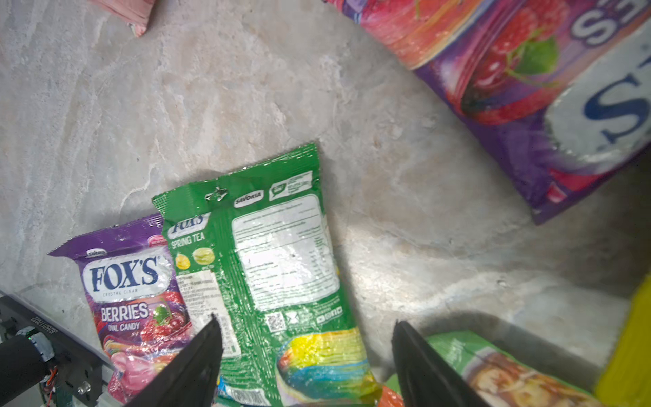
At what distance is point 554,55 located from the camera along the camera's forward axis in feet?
0.275

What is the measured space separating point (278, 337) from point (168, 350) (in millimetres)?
103

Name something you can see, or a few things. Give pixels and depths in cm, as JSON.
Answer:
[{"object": "green Spring Tea packet", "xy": [274, 253], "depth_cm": 14.2}, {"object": "worktop", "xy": [176, 105], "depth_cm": 17.3}]

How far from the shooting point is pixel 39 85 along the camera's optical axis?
8.63 inches

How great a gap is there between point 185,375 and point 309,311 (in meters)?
0.087

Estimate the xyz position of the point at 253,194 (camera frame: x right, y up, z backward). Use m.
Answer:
(-0.036, 0.005, -0.148)

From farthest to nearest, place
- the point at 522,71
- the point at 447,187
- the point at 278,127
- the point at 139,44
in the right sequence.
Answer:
1. the point at 139,44
2. the point at 278,127
3. the point at 447,187
4. the point at 522,71

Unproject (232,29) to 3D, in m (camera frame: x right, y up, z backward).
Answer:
(-0.049, 0.106, -0.149)

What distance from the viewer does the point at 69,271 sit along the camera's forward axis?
0.861 ft

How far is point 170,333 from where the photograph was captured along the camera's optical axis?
0.600 ft

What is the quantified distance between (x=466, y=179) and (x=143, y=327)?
0.825ft

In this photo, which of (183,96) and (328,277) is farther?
(183,96)

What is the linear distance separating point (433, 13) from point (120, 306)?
10.92 inches

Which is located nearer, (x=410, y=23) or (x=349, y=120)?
(x=410, y=23)

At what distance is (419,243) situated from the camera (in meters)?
0.136

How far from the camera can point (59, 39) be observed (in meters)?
0.199

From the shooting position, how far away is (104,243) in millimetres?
203

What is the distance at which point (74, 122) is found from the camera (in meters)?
0.213
